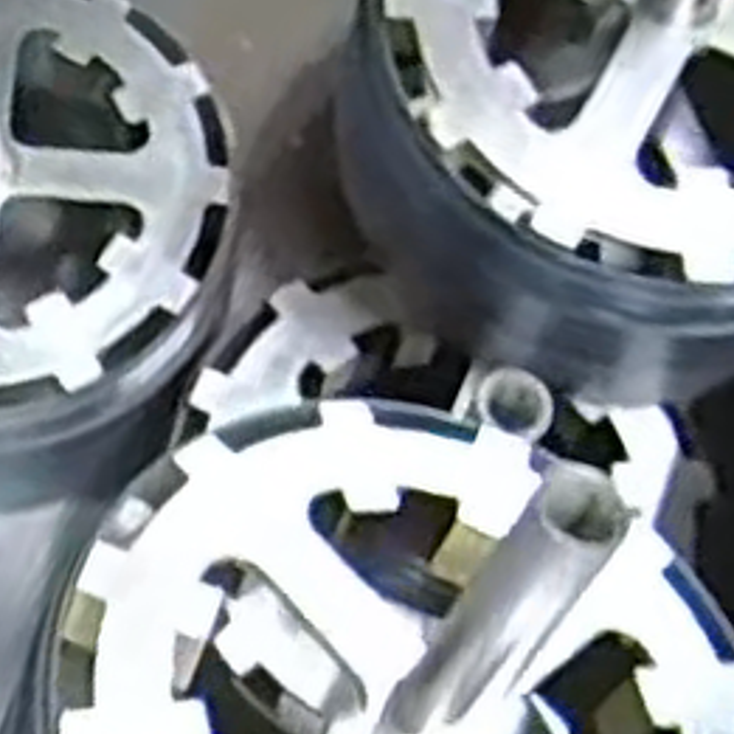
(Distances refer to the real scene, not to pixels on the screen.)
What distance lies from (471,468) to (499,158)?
69mm

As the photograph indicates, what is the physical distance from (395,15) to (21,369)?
12.4cm

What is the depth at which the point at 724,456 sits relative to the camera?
419 millimetres

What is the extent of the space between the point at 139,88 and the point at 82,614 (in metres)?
0.188

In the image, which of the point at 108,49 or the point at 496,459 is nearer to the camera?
the point at 496,459

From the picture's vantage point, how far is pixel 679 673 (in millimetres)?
321

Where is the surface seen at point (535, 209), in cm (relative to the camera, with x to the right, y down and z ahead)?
(3.5, -3.3, 35.9)

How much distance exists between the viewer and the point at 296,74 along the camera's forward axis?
529mm

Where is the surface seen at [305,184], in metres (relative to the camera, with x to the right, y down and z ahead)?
(-0.019, -0.055, 0.519)

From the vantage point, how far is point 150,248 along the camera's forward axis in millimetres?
425

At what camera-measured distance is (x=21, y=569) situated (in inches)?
18.20

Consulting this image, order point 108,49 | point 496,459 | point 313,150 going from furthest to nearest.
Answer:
point 313,150
point 108,49
point 496,459

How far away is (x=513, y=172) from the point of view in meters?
0.362

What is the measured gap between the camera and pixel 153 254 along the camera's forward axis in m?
0.425

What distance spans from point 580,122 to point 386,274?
0.266 feet

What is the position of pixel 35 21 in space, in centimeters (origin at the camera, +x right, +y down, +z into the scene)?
(-8.7, -9.1, 44.5)

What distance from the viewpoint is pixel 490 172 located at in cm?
36.3

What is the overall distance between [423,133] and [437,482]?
7.8 centimetres

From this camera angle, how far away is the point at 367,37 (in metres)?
0.371

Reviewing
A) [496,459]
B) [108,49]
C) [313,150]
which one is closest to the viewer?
[496,459]

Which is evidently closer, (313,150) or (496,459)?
(496,459)

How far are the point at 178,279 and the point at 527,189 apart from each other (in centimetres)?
10.1
